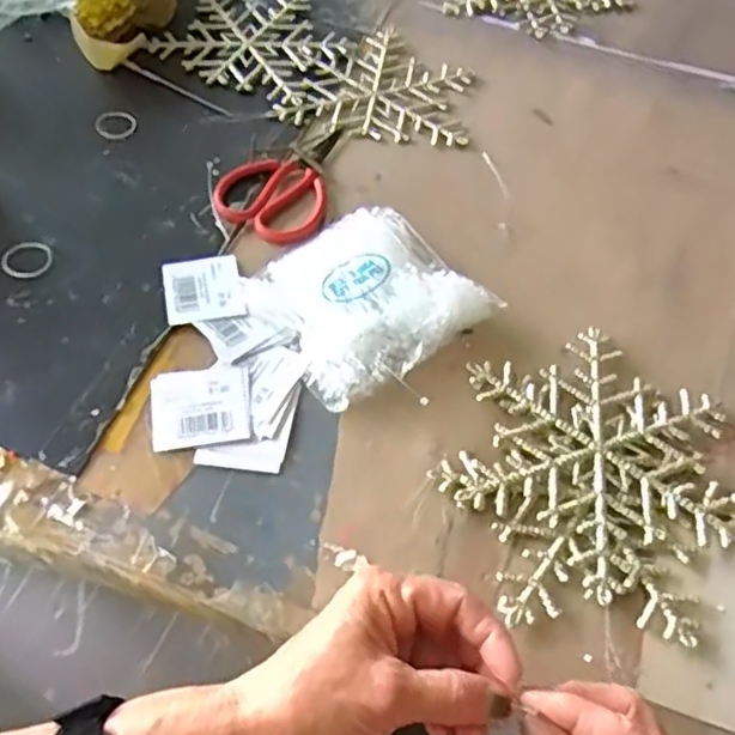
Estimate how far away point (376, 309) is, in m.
0.50
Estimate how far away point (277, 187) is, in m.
0.59
